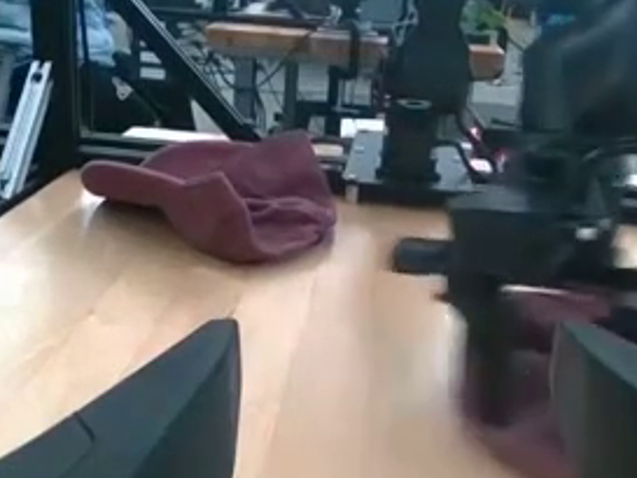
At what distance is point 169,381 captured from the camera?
84 mm

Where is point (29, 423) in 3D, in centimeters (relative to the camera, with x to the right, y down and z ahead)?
(-14.8, 9.4, 38.4)

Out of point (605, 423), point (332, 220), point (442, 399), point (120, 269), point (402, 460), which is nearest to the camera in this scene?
point (605, 423)

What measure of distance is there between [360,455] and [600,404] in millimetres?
305

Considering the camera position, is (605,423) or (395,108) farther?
(395,108)

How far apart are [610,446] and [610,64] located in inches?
10.45

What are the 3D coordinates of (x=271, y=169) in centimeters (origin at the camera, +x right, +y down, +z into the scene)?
(-4.4, -6.7, 72.0)

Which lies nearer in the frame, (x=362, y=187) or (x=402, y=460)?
(x=402, y=460)

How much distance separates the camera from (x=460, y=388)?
16.12 inches

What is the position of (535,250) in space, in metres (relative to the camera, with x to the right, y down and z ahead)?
(0.099, 0.005, 0.345)

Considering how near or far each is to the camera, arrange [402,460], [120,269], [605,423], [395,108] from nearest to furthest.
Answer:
1. [605,423]
2. [402,460]
3. [120,269]
4. [395,108]

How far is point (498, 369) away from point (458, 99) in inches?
14.83

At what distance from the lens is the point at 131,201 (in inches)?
25.90

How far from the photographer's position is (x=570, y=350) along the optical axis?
99mm

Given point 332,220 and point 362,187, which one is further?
point 362,187

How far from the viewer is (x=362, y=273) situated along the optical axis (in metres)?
0.590

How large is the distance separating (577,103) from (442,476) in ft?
0.623

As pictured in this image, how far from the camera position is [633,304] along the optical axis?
350 millimetres

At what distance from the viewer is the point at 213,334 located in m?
0.099

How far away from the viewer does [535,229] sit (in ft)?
1.105

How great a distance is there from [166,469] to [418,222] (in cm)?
64.4

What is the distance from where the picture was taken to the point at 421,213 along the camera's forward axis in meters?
0.727

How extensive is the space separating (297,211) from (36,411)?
0.312m
